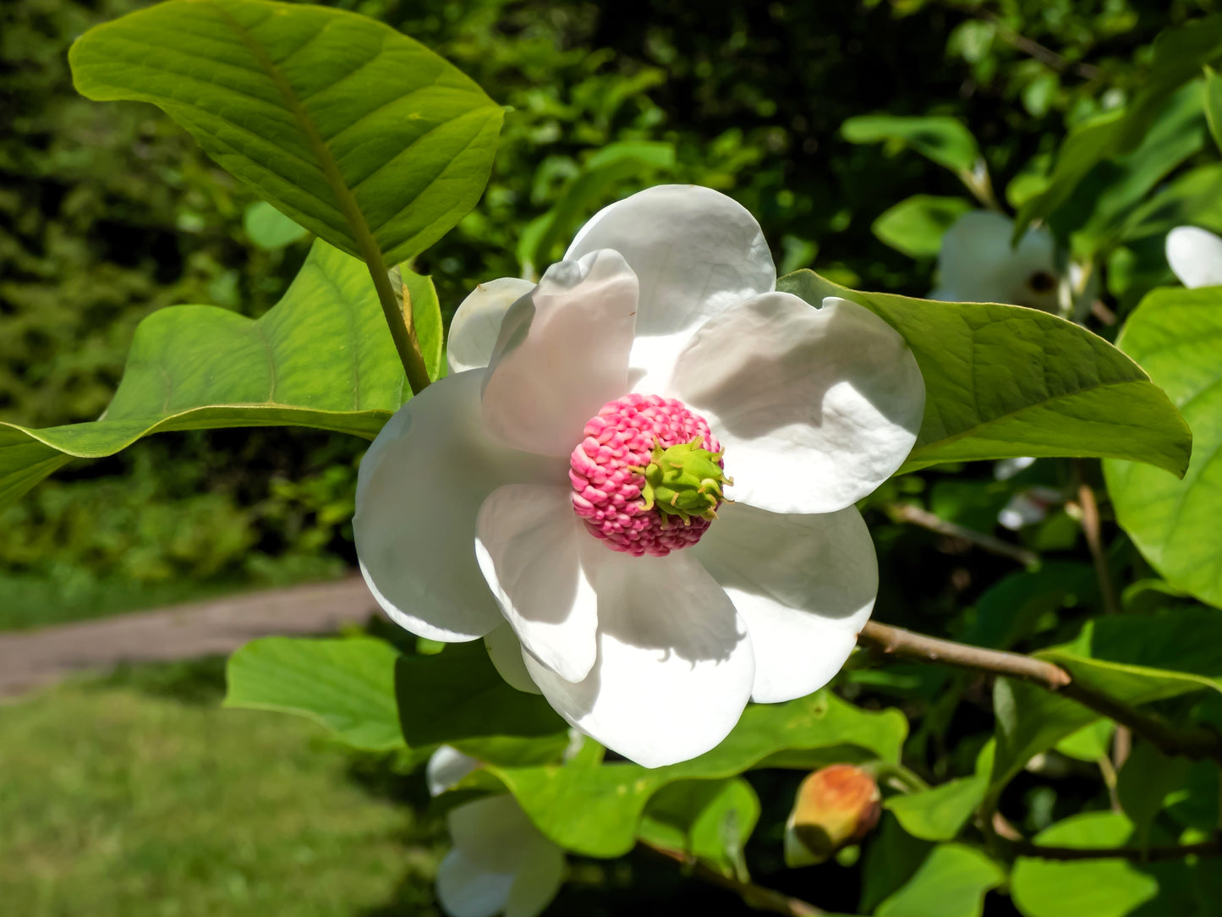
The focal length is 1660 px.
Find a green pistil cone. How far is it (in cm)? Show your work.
Location: (684, 480)
Opposite edges: (644, 474), (732, 483)
Span in pixels = √((732 − 644)² + (483 − 474)²) = 88 px
True span ≈ 1.4 cm
Depth = focal length × true span ÷ span in pixels = 1660 × 1.4 ÷ 88 = 26.4 cm
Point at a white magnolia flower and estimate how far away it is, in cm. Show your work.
Location: (642, 480)
Opposite edges: (485, 641), (832, 299)
Span in pixels = √((832 − 485)² + (641 − 299)²) = 487 px
True span ≈ 7.8 cm
Depth = focal length × true span ÷ span in pixels = 1660 × 7.8 ÷ 487 = 26.6 cm
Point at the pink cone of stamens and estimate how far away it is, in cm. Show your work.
Location: (625, 485)
Opposite edges: (626, 551), (640, 395)
Span in pixels = √((640 − 626)² + (551 − 395)²) = 157 px
True span ≈ 2.5 cm
Depth = focal length × true span ÷ span in pixels = 1660 × 2.5 ÷ 157 = 26.4 cm
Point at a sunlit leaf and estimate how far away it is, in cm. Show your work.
Location: (1019, 384)
Opposite edges: (777, 285), (1188, 447)
Span in pixels = √((1188 − 777)² + (447 − 285)²) = 442 px
True span ≈ 6.9 cm
Depth = focal length × true span ÷ span in pixels = 1660 × 6.9 ÷ 442 = 25.9 cm
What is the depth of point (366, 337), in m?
0.304
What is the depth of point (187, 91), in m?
0.239
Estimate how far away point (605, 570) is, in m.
0.274
